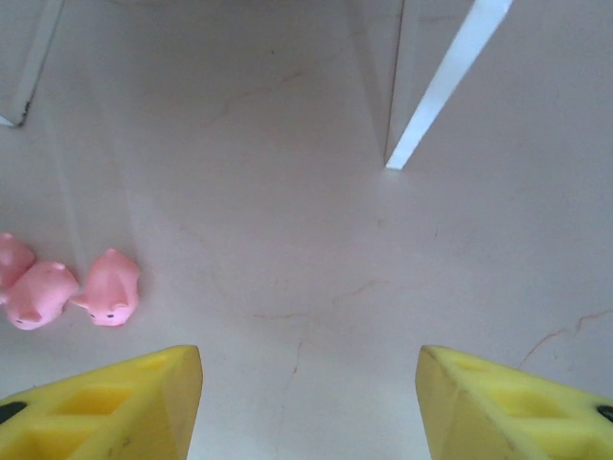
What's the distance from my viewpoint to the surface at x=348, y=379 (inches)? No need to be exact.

Approx. 9 in

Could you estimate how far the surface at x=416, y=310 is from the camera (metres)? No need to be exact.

Approx. 0.25 m

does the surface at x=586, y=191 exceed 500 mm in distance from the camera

No

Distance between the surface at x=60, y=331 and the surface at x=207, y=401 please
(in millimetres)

Approx. 109 mm

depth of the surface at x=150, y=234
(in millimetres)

Approx. 261 mm

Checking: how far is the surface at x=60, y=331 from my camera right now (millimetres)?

Approx. 248 mm

